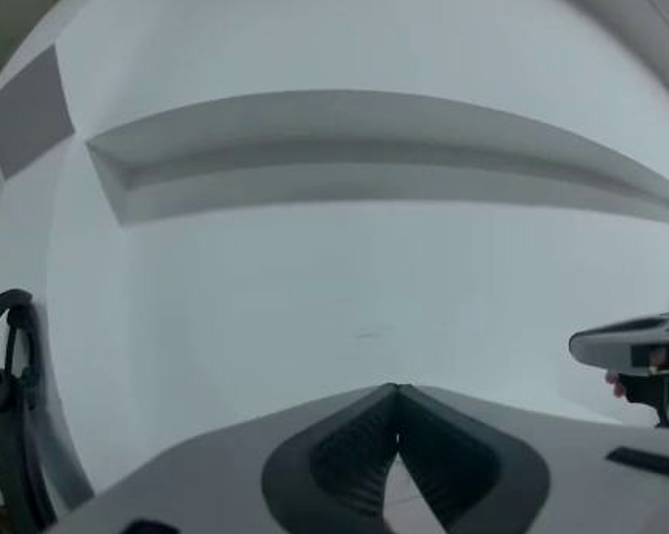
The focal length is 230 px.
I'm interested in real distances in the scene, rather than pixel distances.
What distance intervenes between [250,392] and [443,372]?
412mm

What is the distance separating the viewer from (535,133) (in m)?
0.399

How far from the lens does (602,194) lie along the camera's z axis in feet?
1.666

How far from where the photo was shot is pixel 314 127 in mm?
463

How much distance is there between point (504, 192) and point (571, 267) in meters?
0.320

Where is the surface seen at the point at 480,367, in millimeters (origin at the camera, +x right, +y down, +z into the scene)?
(329, 238, 450)

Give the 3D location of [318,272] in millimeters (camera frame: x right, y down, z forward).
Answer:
(-34, 11, 485)

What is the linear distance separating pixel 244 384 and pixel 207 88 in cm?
56.9

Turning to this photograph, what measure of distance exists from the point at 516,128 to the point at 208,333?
2.701 ft

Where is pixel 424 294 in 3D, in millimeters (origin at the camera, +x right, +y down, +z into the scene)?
(190, 59, 475)

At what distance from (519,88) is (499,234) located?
37.0 centimetres

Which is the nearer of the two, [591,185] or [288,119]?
[288,119]

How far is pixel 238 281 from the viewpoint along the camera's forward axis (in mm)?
486

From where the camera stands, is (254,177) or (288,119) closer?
(288,119)

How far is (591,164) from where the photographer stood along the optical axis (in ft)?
1.518

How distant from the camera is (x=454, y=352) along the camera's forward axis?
457mm

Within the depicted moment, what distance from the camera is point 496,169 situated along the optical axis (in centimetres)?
51.2

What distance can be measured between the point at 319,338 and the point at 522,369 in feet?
1.678

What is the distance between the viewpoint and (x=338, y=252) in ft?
1.607

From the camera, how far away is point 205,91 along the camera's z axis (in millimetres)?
361
